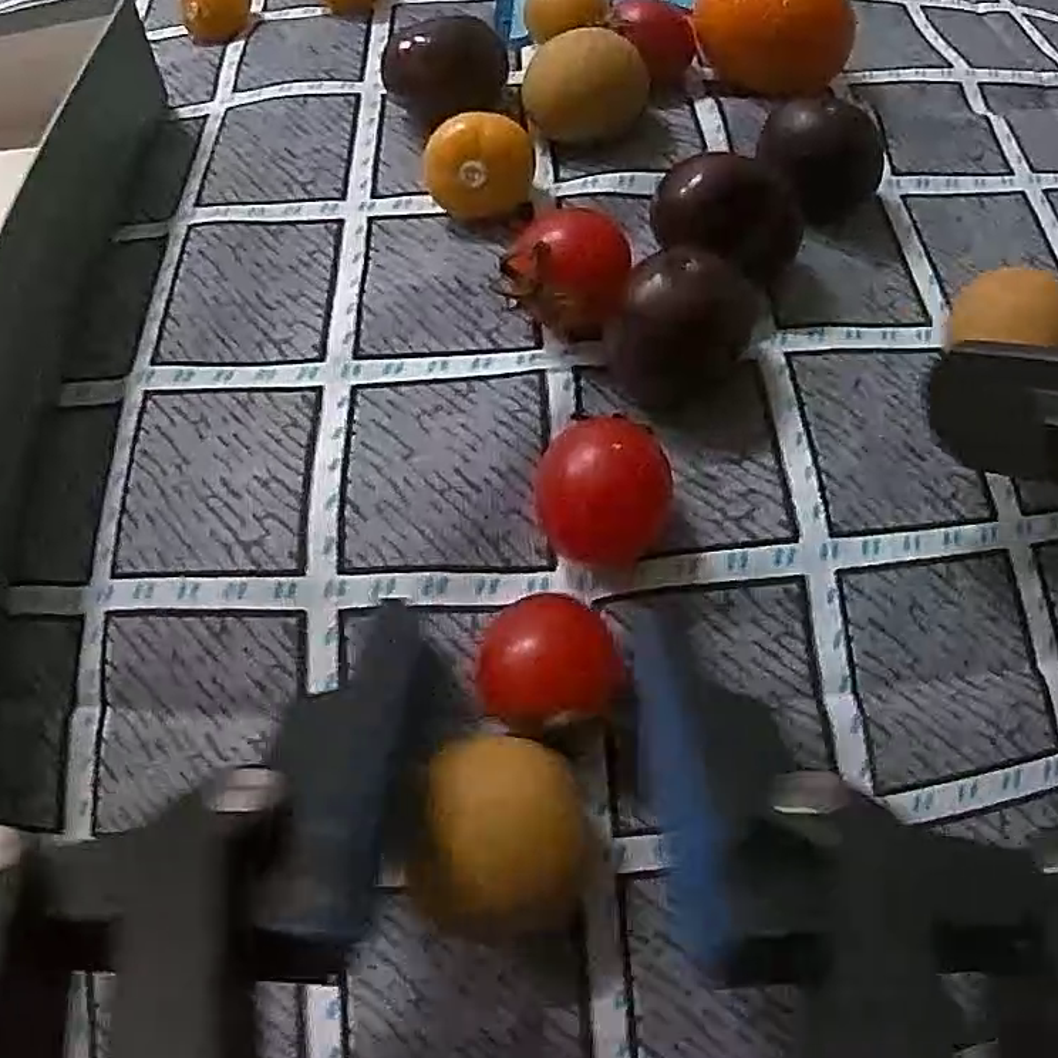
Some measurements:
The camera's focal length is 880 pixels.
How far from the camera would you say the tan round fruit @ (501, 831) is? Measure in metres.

0.093 metres.

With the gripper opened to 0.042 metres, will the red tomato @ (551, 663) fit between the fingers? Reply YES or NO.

YES.

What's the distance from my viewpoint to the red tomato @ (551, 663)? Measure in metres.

0.112 metres.

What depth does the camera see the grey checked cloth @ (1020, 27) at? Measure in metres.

0.225 metres.

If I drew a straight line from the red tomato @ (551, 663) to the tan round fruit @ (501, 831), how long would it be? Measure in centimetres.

2.5 centimetres.

